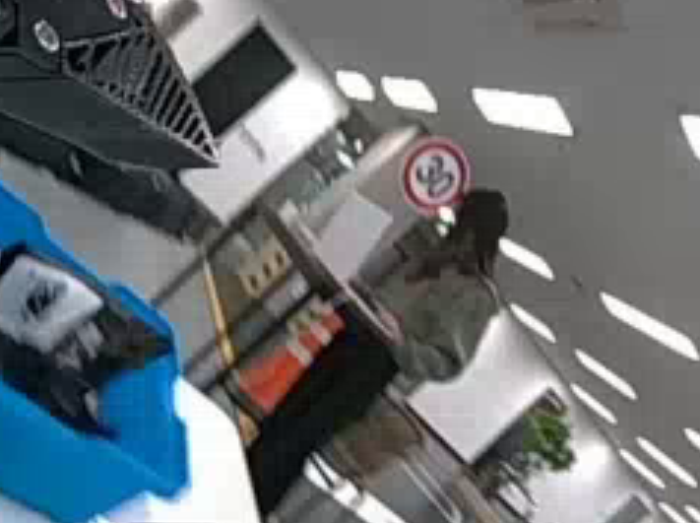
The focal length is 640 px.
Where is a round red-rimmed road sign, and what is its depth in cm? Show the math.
Location: (438, 163)
Edges: (403, 190), (466, 158)
Size in pixels = √((466 - 403)² + (190 - 158)²) = 71 px
True size ≈ 44.3 cm
Depth = focal length × true size / size in pixels = 640 × 44.3 / 71 = 399.3 cm
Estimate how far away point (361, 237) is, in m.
1.901
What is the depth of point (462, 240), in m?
2.341
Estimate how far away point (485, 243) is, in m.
2.352
